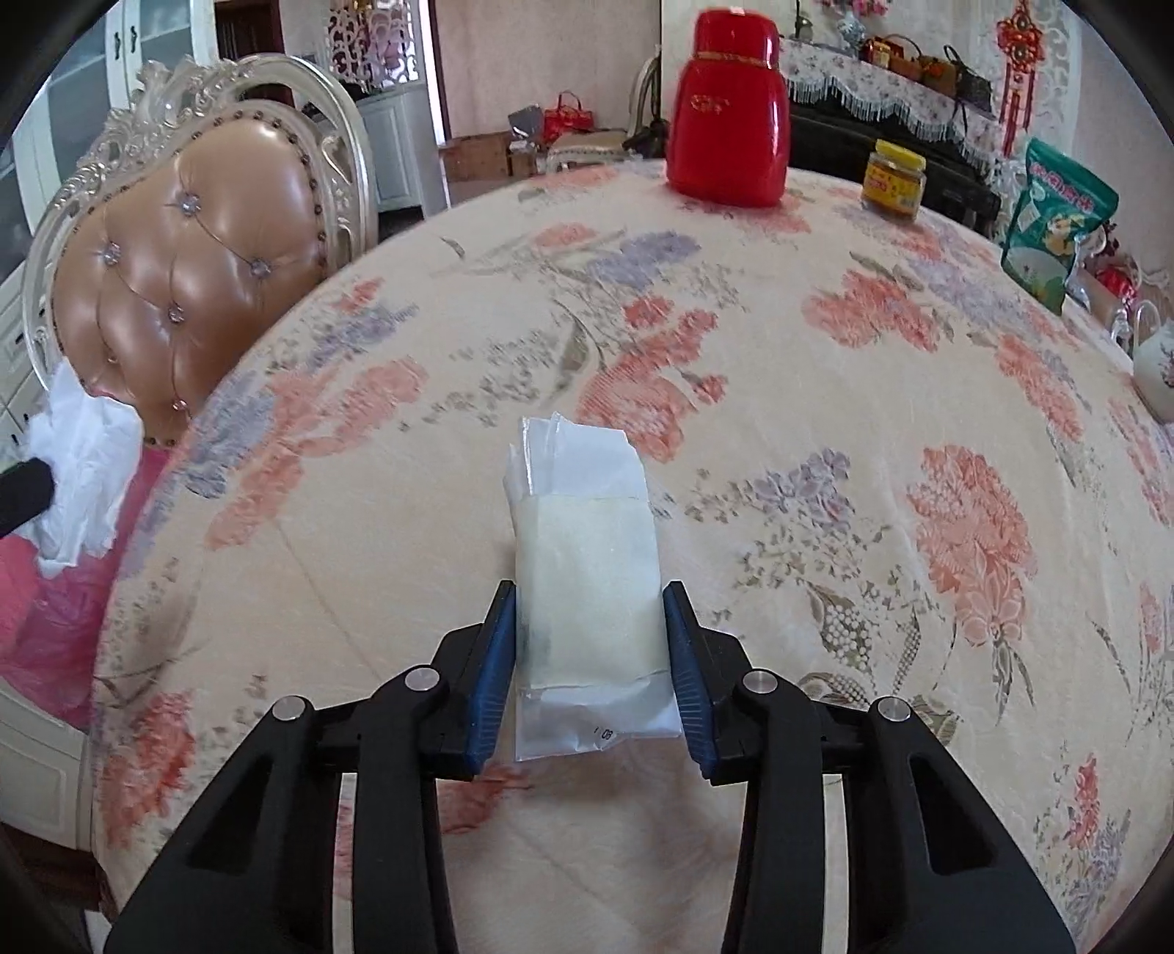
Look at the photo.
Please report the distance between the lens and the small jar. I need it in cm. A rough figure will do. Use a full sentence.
In camera coordinates, the small jar has a depth of 39 cm.
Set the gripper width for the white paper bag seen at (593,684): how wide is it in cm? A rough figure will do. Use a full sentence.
The breadth of the white paper bag seen at (593,684) is about 4 cm.
